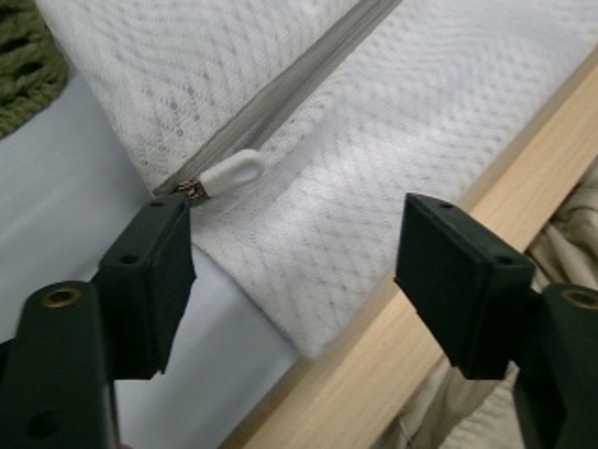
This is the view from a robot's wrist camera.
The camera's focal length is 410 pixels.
distance camera pixel (469, 260)
A. 3.8 centimetres
B. 7.9 centimetres
B
how far away is pixel (355, 298) from the camera in this shot
A. 13.8 centimetres
B. 7.5 centimetres
A
Looking at this photo, what's the depth of pixel (372, 382)?
A. 15.7 centimetres
B. 29.6 centimetres
A
Quick one: pixel (45, 169) nearer the lens than pixel (441, 30)?
A. No
B. Yes
B
camera distance: pixel (595, 180) less than pixel (419, 395)?
A. No
B. Yes
A
